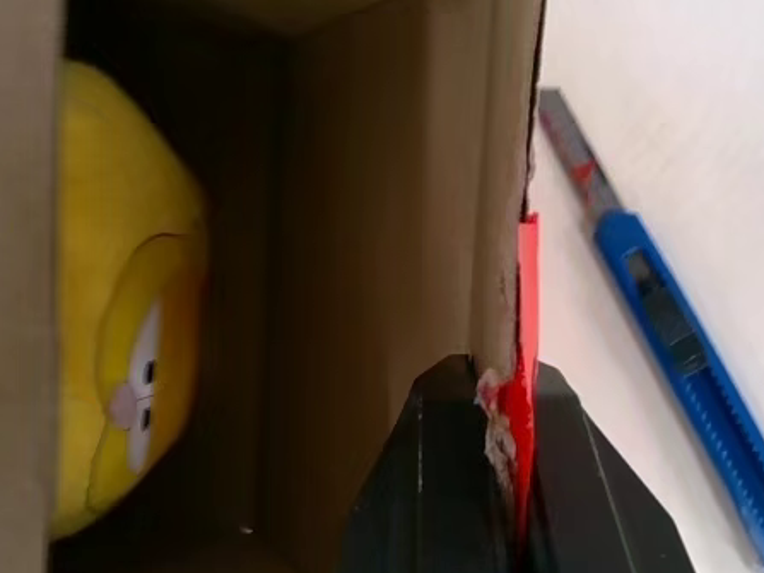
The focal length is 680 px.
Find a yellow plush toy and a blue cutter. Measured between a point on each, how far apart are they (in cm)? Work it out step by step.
Yellow plush toy: pixel (117, 307), depth ≈ 10.1 cm
Blue cutter: pixel (689, 378), depth ≈ 17.8 cm
Difference across the image ≈ 11.7 cm
Depth difference = 17.8 - 10.1 = 7.7 cm
Total distance = √(difference across the image² + depth difference²) = √(11.7² + 7.7²) = 14.0 cm
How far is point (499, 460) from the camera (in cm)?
6.8
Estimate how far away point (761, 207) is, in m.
0.194
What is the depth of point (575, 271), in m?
0.199
